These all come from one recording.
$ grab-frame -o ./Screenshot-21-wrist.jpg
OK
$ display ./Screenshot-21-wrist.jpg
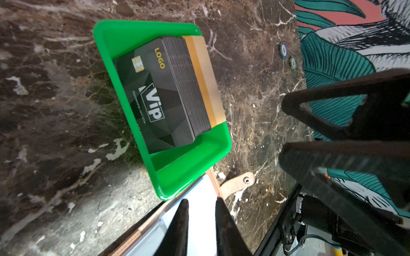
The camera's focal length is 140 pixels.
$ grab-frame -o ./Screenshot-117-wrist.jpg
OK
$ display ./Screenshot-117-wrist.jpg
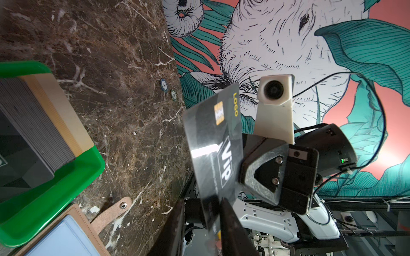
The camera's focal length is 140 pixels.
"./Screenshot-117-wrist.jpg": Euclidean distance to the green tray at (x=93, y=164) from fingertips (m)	0.169
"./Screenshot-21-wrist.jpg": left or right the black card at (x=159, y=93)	left
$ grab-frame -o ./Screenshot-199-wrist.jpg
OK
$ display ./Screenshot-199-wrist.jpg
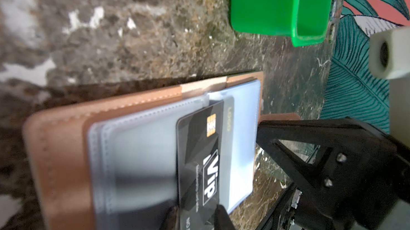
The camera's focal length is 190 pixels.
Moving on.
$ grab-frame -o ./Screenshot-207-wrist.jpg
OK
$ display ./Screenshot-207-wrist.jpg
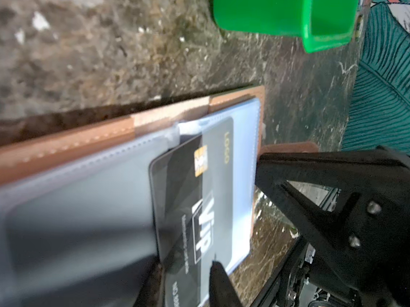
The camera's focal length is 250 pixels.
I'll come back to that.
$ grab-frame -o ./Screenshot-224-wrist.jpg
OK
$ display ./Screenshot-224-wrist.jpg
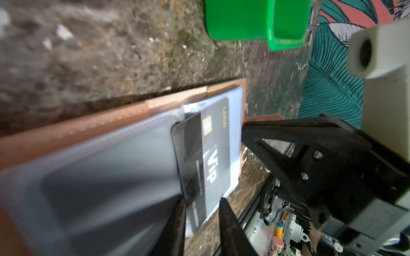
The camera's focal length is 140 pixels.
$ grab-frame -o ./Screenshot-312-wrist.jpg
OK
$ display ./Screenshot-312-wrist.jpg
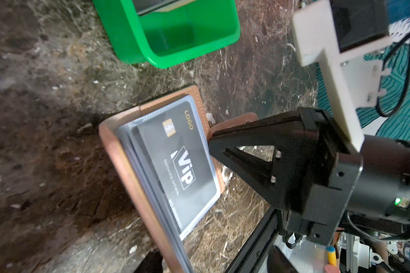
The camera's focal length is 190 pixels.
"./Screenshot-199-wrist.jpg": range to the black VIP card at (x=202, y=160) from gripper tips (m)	0.026
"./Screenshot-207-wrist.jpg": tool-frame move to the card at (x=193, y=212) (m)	right 0.005, up 0.014 and forward 0.018
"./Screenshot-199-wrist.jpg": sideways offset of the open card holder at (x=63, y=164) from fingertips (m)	left 0.038
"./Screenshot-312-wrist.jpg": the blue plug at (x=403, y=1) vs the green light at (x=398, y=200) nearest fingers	green light
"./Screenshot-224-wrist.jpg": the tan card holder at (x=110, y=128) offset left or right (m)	left 0.033
